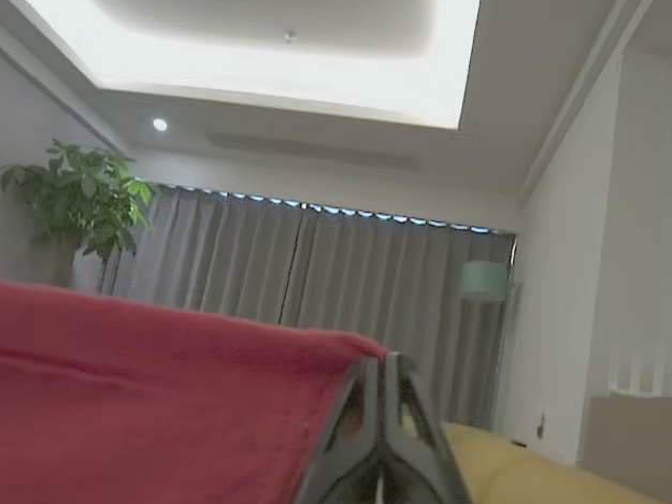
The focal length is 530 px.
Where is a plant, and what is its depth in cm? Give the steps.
Pixel: (83, 193)
Opposite edges: (62, 239), (84, 148)
Size in the image = √((84 - 62)² + (239 - 148)²) = 94 px
Real size ≈ 55.3 cm
Depth = focal length · real size / size in the image = 530 · 55.3 / 94 = 311.8 cm
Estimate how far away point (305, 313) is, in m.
3.772
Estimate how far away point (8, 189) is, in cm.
294.1
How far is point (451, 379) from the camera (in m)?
3.650
